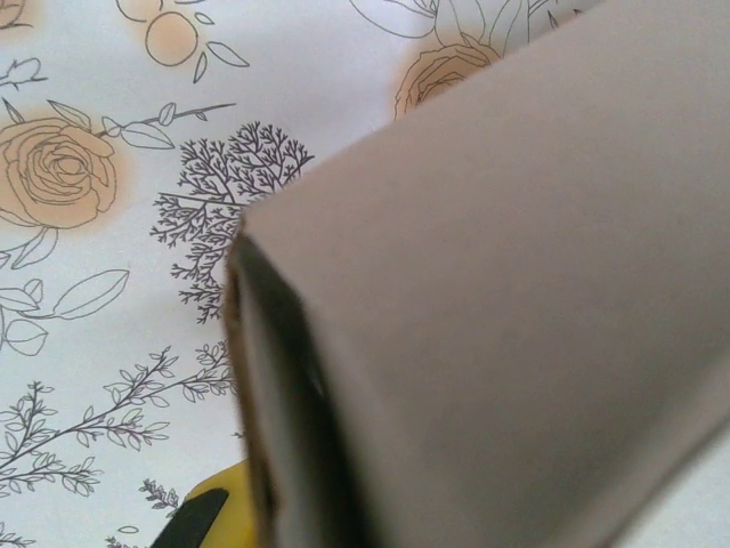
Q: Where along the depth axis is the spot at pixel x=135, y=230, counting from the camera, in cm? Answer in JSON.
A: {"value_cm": 11.3}
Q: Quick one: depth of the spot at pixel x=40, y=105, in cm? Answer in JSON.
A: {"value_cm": 10.3}
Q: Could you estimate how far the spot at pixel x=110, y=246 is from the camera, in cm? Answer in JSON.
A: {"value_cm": 11.3}
